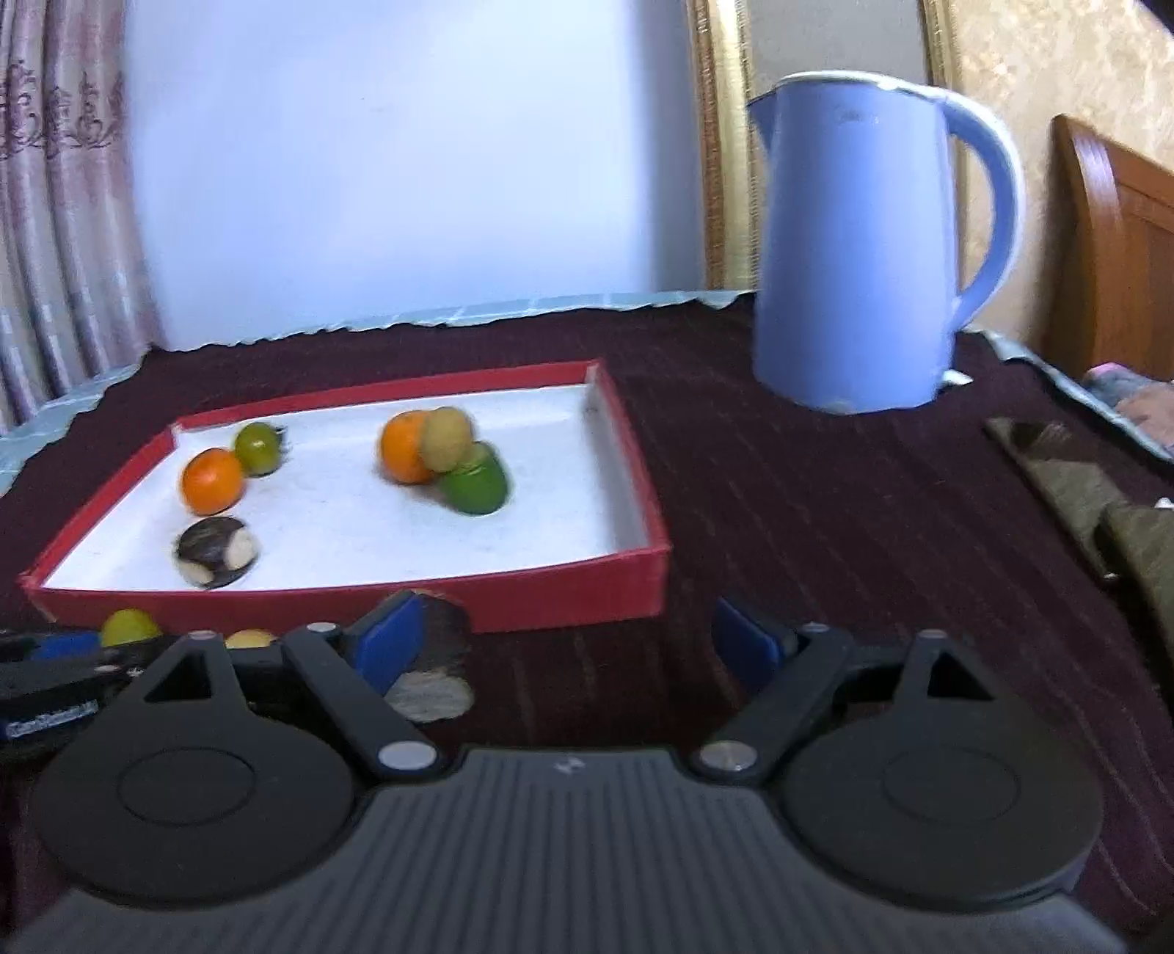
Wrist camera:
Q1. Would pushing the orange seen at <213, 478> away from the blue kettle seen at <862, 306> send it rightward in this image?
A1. No

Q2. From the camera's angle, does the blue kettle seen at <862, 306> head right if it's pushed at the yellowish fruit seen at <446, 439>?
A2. No

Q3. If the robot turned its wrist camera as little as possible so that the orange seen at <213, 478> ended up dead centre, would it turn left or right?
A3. Left

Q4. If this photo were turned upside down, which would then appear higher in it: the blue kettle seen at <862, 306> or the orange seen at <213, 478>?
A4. The orange

